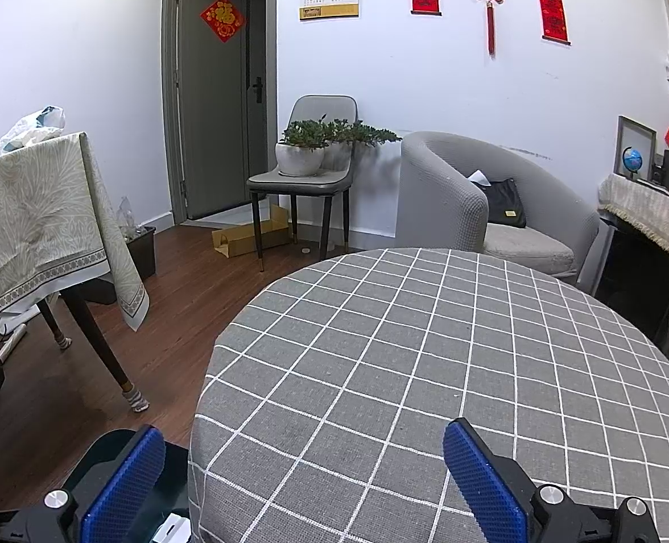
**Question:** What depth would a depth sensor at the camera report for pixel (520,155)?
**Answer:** 143 centimeters

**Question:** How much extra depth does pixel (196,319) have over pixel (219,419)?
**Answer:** 103 centimeters

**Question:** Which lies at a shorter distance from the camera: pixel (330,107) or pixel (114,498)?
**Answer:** pixel (114,498)

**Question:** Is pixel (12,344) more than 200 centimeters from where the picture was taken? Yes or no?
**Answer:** no

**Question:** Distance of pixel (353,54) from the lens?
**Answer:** 152 centimeters

